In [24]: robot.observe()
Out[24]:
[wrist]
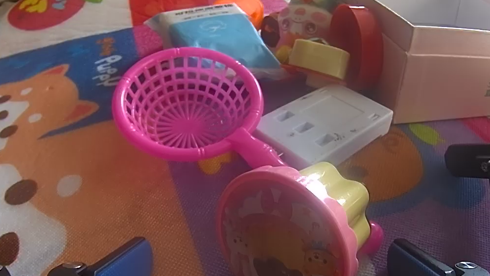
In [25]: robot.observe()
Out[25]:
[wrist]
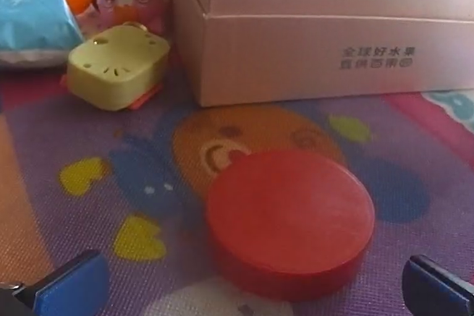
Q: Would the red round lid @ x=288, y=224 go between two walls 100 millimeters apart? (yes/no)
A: Yes.
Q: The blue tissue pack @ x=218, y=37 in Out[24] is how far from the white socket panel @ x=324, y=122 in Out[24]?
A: 97 millimeters.
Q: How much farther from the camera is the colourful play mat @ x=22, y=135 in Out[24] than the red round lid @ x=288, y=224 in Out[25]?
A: 60 millimeters.
